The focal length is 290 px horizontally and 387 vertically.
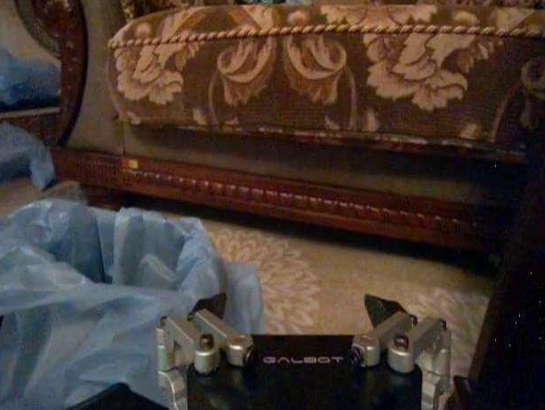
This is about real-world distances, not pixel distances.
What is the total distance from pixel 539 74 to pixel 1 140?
1.646m

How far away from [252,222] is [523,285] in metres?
0.715

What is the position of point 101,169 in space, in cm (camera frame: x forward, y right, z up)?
(91.4, -53.8, 8.4)

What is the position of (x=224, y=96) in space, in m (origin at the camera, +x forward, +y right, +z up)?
(0.670, -0.111, 0.186)

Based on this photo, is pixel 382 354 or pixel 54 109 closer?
pixel 382 354

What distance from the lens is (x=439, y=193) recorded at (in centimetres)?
69.1

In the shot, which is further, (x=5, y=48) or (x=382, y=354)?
(x=5, y=48)

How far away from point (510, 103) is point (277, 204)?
0.527 m

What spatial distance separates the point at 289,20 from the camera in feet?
2.046

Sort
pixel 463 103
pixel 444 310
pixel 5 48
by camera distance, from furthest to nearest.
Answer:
pixel 5 48
pixel 444 310
pixel 463 103

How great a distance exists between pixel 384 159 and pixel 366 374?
63.5 centimetres

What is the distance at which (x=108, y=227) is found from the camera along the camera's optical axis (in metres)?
0.322

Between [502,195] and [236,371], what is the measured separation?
0.767 meters

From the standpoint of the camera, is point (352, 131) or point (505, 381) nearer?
point (505, 381)

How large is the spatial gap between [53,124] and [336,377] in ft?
5.265

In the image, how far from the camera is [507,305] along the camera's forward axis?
0.343 m

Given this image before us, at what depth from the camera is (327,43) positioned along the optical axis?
597 millimetres

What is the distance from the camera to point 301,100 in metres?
0.626

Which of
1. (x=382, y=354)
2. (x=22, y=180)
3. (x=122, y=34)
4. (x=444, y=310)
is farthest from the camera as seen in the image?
(x=22, y=180)

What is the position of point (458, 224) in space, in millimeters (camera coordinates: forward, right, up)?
(690, 451, -36)

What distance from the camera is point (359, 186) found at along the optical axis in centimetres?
73.9

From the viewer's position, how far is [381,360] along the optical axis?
0.418ft

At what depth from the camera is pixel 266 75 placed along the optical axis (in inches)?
25.10
